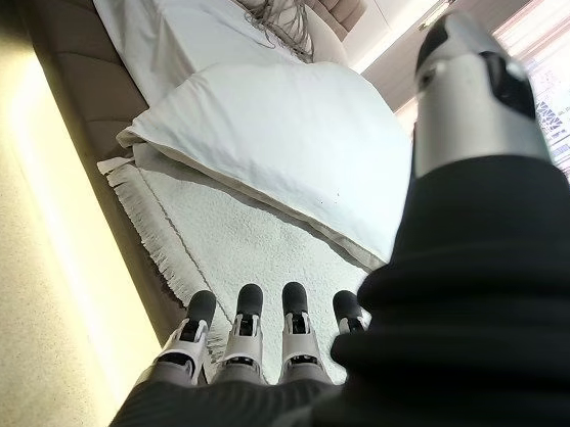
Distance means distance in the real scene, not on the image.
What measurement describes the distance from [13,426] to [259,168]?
60.4cm

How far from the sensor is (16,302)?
1.899 ft

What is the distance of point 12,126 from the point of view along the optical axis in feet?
2.41

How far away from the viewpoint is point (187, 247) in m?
0.57

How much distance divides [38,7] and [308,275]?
89.1 cm

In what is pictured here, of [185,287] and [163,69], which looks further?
[163,69]

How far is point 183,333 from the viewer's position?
5.49 inches

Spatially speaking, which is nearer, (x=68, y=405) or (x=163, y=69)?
(x=68, y=405)

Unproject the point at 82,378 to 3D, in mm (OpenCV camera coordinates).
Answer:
(-391, 321, 591)

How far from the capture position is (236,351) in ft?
0.43

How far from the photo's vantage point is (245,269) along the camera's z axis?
571mm

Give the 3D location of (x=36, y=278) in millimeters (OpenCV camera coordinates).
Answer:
(-502, 132, 620)

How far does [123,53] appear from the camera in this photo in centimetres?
79.7

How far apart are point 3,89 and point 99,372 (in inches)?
28.49

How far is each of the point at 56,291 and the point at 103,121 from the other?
1.229ft

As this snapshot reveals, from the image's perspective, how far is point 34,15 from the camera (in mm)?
735

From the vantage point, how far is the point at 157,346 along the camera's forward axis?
593 mm

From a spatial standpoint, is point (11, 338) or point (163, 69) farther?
point (163, 69)

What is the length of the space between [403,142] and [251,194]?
2.476 ft

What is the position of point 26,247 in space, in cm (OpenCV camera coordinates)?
(-53.4, 7.1, 63.4)

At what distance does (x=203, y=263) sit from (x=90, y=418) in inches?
14.38
